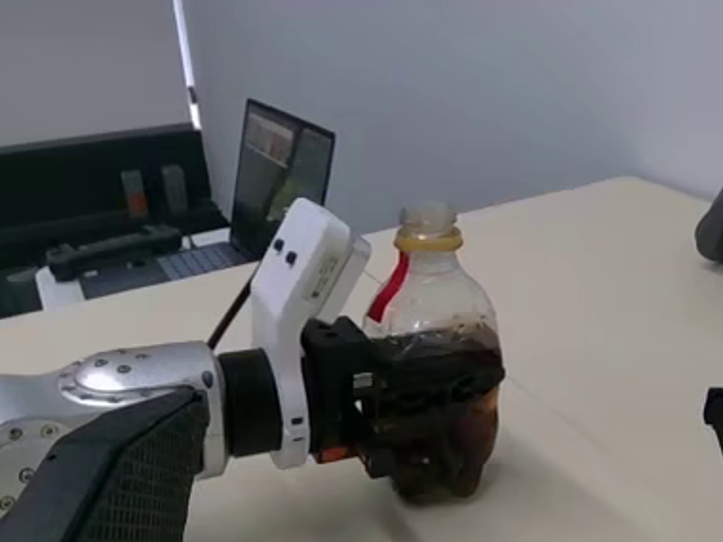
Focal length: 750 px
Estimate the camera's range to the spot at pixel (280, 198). 916mm
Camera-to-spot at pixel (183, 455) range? 92mm
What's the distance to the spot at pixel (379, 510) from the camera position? 397mm
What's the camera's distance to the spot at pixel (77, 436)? 79mm
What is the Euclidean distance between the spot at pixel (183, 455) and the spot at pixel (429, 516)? 324mm
